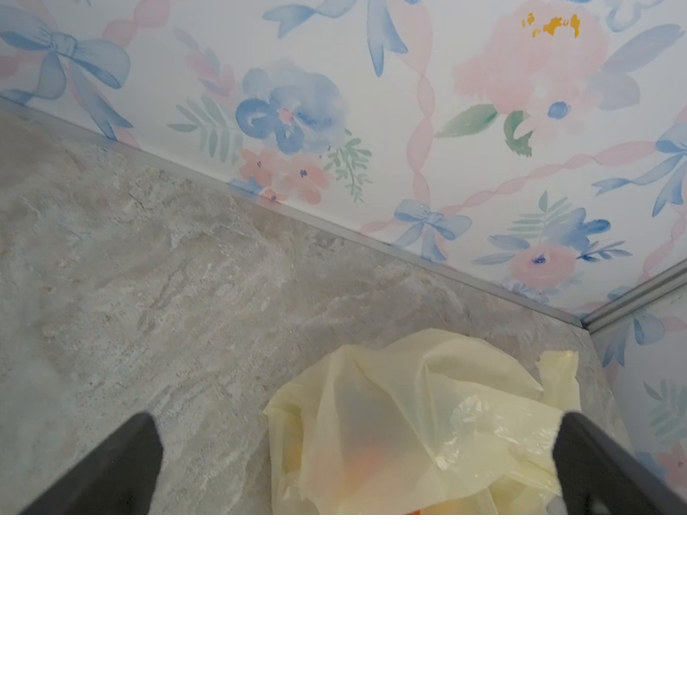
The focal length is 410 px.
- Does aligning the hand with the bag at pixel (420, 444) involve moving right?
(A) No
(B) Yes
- B
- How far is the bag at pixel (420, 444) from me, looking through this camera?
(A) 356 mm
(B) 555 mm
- A
